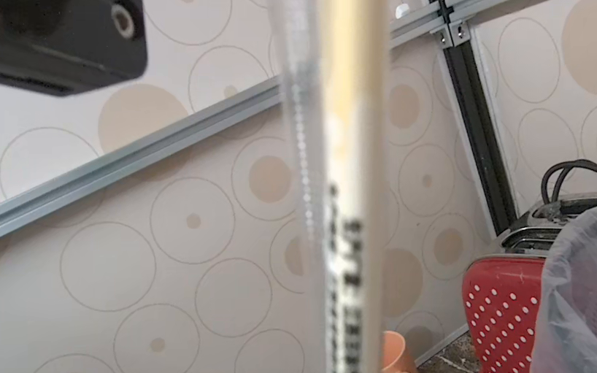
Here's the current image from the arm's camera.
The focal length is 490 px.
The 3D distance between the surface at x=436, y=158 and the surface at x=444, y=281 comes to 0.188 meters.
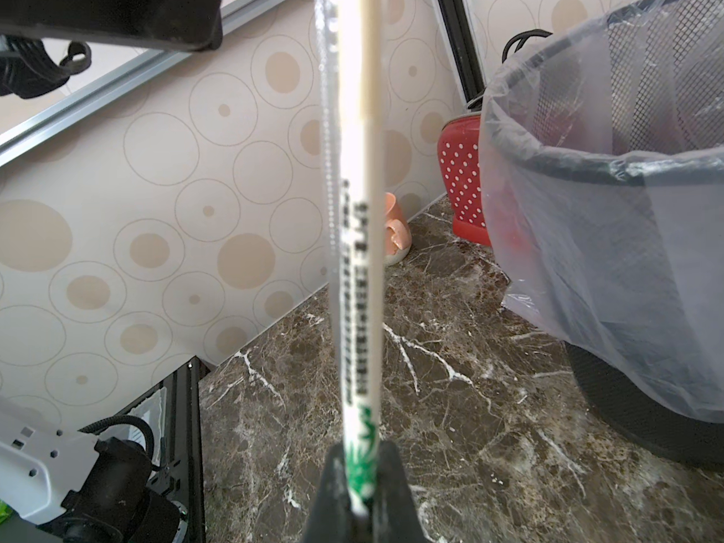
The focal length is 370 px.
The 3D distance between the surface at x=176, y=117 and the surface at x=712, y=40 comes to 0.627 meters.
